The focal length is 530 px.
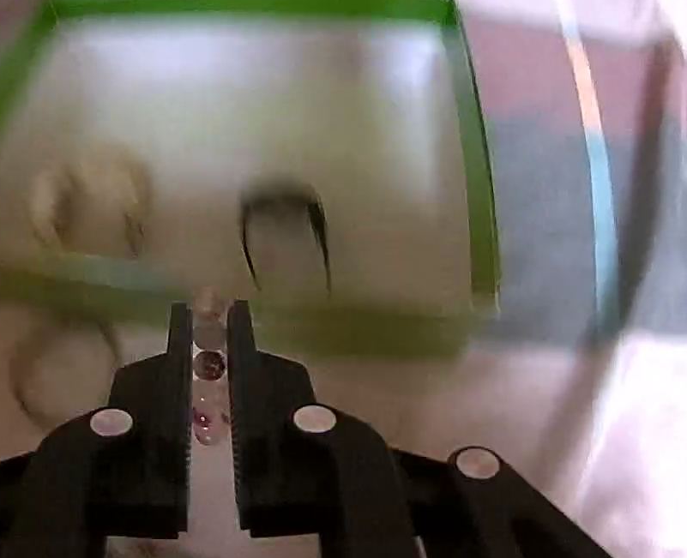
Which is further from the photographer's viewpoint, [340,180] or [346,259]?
[340,180]

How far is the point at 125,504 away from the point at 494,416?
210mm

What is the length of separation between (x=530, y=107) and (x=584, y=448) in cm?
22.3

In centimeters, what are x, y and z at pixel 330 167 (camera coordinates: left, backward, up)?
(0.7, -30.6, 6.5)

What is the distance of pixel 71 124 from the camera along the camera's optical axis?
0.315m

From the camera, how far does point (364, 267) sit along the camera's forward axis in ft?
0.912

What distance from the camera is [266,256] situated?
0.275 meters

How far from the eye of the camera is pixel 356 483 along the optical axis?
0.070 metres

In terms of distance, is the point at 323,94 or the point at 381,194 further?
the point at 323,94

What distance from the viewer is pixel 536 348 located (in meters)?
0.261

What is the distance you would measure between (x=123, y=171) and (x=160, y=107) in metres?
0.068

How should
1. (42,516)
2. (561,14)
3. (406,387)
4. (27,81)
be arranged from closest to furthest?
(42,516)
(406,387)
(27,81)
(561,14)

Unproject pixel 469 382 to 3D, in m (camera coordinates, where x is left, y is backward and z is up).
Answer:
(-0.063, -0.253, -0.052)

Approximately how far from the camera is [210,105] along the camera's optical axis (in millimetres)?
325

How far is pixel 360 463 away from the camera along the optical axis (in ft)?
0.246

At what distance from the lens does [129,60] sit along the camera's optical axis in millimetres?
334

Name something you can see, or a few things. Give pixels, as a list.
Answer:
- bangle (63, 357)
- pink crystal bracelet (208, 367)

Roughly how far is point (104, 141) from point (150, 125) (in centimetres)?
3.3
